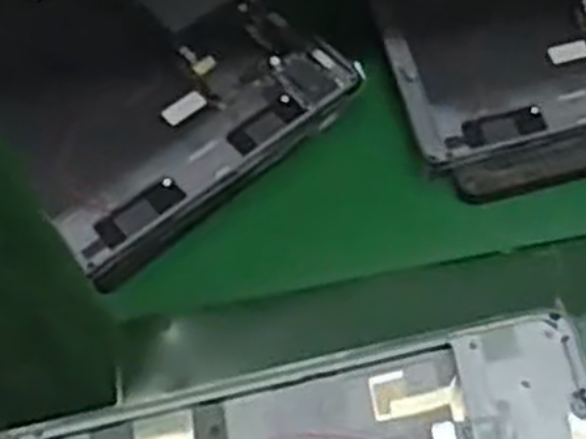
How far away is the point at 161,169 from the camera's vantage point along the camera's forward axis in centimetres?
46.6

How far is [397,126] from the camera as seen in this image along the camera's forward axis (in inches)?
18.54

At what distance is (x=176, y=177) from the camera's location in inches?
18.17

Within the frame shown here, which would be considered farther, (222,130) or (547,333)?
(222,130)

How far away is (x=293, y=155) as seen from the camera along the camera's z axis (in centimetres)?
46.9

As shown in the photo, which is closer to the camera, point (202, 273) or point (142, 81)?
point (202, 273)

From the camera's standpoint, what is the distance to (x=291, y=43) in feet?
1.63

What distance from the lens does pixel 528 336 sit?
27.7 centimetres

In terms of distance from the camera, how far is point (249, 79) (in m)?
0.49

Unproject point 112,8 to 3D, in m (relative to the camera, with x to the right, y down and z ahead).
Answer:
(-0.094, -0.111, 0.525)

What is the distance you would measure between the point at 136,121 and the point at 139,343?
11.2 cm

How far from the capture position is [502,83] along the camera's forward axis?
0.48 meters

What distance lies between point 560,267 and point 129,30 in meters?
0.25

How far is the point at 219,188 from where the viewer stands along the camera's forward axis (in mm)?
457

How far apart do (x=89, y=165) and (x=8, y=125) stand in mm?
48

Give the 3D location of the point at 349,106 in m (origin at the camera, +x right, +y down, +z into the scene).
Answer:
(0.028, -0.055, 0.477)

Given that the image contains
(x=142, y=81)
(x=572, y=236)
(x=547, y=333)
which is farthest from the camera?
(x=142, y=81)

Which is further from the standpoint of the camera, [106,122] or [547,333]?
[106,122]

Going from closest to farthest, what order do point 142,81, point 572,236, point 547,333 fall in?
1. point 547,333
2. point 572,236
3. point 142,81

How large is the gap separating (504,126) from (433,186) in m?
0.05

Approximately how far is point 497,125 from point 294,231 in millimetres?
111

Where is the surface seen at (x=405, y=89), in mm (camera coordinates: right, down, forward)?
(56, -65, 482)

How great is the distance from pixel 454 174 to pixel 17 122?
8.24 inches
